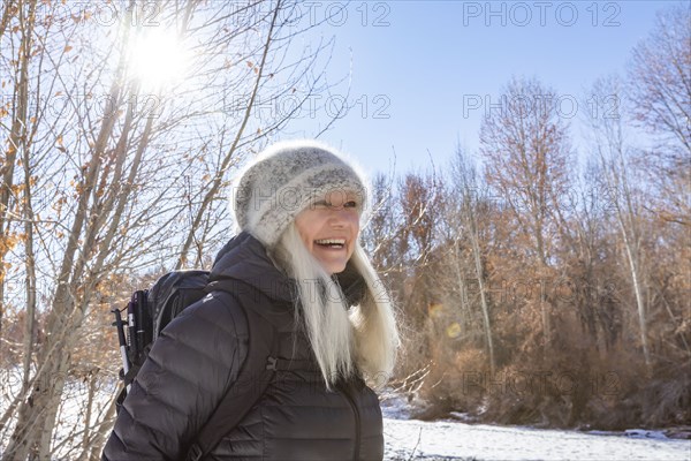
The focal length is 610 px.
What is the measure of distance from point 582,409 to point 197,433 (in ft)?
52.1

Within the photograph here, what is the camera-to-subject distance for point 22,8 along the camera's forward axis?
3691 millimetres

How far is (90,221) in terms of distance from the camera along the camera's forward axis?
357cm

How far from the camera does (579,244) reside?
1958 centimetres

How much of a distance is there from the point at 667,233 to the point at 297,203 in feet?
75.3

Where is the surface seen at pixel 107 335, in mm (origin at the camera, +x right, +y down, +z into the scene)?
(-1618, 717, 4152)

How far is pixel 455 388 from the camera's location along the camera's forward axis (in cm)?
1797

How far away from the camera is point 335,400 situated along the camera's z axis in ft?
4.96

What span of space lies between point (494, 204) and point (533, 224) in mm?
2378

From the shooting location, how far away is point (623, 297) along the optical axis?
2067 cm

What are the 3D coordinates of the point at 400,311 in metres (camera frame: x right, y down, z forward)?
(0.26, 0.39, 2.94)

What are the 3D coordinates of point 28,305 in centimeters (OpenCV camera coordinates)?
(-188, 45, 362)

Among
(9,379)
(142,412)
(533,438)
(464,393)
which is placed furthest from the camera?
(464,393)

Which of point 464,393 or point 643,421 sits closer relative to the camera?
point 643,421

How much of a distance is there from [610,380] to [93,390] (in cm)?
1423

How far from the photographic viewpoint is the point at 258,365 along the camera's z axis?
141 centimetres

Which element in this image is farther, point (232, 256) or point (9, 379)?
point (9, 379)

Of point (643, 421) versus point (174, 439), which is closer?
point (174, 439)

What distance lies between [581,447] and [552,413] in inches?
140

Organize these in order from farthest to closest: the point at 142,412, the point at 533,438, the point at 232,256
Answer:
the point at 533,438 → the point at 232,256 → the point at 142,412

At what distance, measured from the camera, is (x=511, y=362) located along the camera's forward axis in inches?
717

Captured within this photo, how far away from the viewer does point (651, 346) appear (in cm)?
1686

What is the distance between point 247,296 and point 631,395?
15.8m
